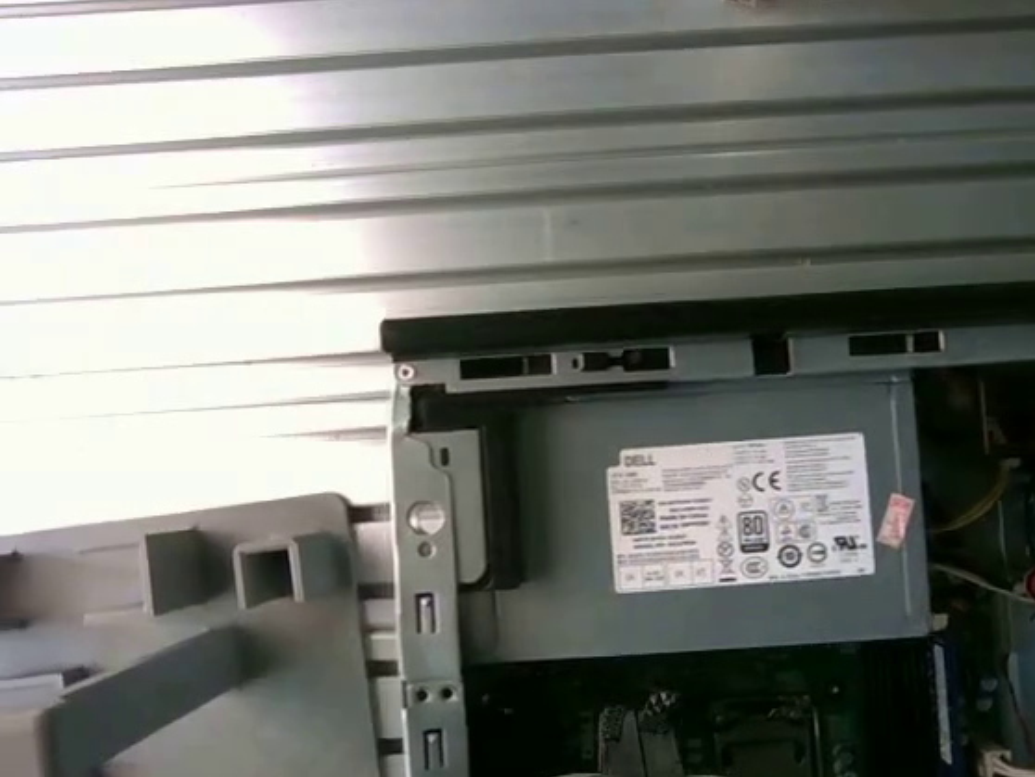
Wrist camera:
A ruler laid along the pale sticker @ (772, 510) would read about 8 centimeters.
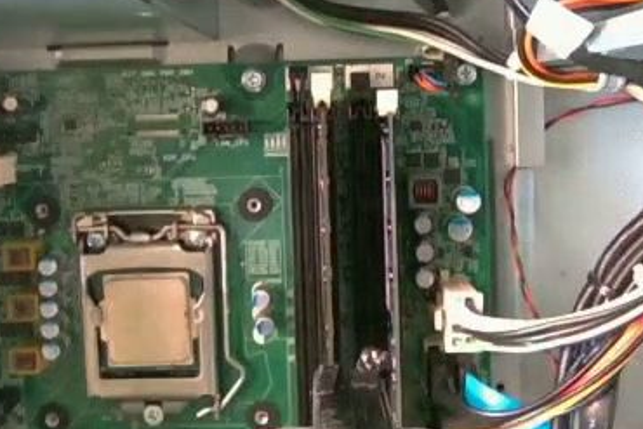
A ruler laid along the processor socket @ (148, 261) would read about 7 centimeters.
